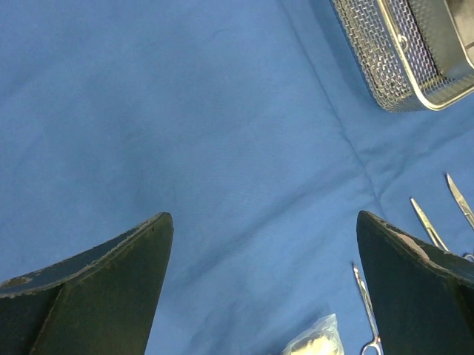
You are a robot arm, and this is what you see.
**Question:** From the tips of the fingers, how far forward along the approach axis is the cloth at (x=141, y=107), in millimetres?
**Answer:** 148

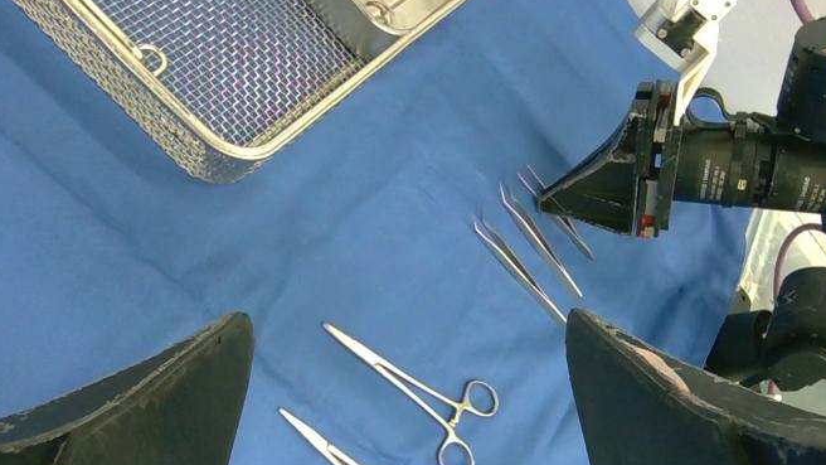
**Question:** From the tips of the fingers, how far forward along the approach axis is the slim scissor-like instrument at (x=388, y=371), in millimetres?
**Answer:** 87

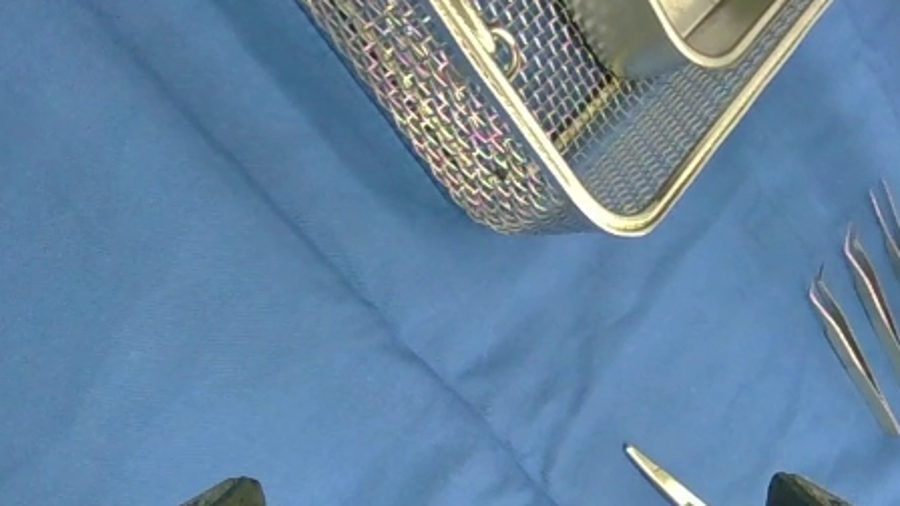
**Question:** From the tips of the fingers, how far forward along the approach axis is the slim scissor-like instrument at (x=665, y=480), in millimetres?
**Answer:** 125

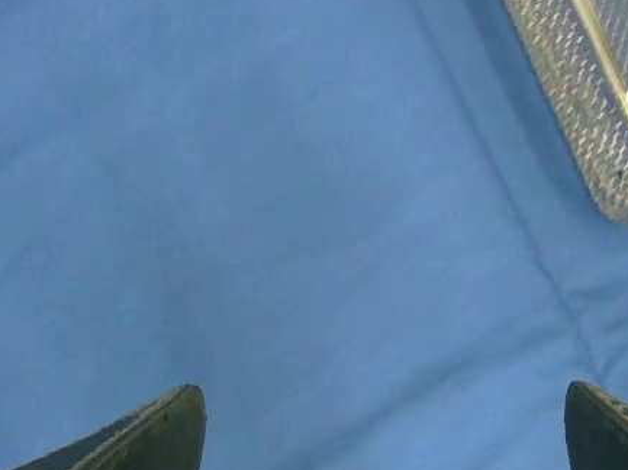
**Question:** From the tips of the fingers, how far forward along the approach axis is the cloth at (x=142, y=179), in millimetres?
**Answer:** 186

